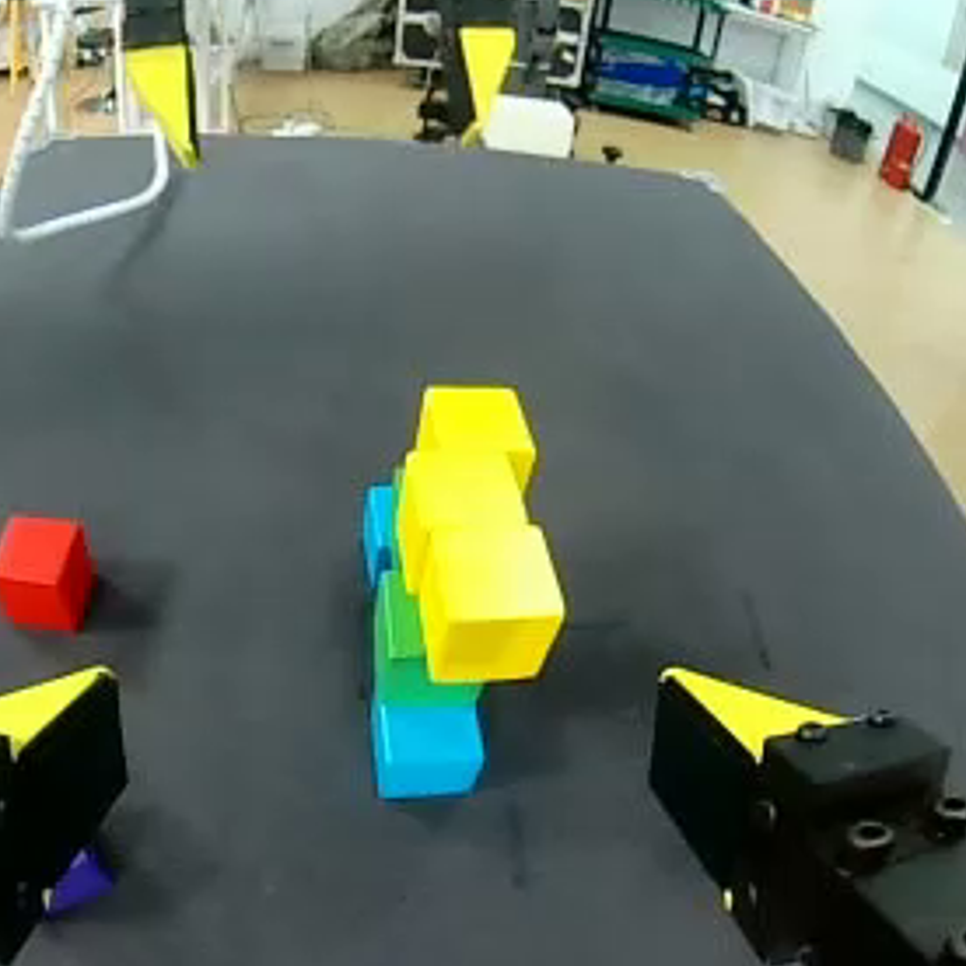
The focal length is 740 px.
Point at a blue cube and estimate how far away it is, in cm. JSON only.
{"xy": [428, 743], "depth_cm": 20.3}
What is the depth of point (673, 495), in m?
0.34
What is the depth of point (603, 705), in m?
0.25
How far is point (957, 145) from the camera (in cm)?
334.9
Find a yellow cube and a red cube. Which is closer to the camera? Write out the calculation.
Yellow cube: at (488, 579), depth ≈ 18.0 cm
Red cube: at (36, 572), depth ≈ 23.3 cm
Compare the depths: 18.0 < 23.3
Answer: yellow cube
